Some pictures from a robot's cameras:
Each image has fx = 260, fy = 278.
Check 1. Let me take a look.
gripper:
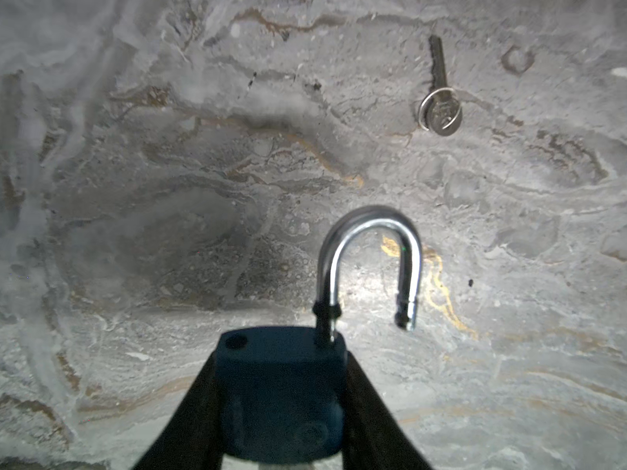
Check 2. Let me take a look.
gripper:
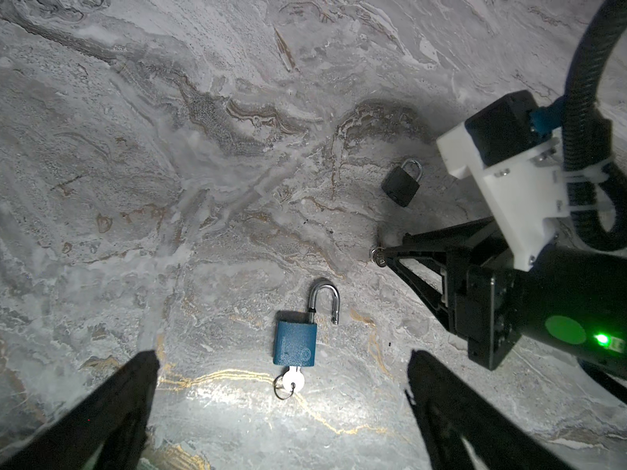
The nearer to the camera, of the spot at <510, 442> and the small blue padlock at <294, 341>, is the spot at <510, 442>.
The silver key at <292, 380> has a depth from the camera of 25 centimetres.
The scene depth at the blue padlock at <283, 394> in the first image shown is 7 centimetres.
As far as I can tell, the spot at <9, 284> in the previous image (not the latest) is 12 centimetres from the camera.
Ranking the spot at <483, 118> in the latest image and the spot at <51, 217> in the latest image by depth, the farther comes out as the spot at <51, 217> in the latest image.
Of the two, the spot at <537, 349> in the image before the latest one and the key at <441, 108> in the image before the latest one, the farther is the spot at <537, 349> in the image before the latest one.
